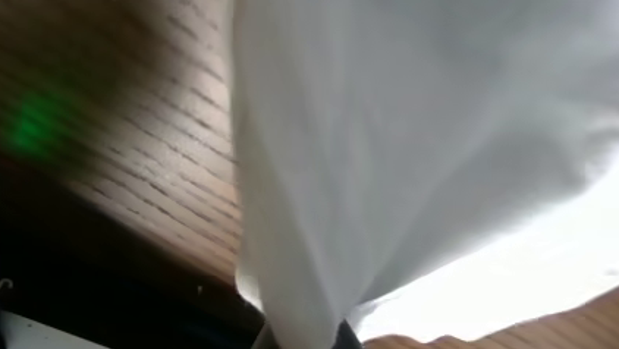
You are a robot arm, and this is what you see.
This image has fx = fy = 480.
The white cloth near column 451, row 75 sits 11.7 centimeters from the camera.
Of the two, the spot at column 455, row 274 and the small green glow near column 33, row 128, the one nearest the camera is the small green glow near column 33, row 128.
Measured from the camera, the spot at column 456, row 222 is 14.2 centimeters away.
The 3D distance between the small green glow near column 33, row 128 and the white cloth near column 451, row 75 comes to 10.9 centimeters.
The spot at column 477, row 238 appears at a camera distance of 14.5 centimeters.
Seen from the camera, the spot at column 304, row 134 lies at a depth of 12.5 centimeters.
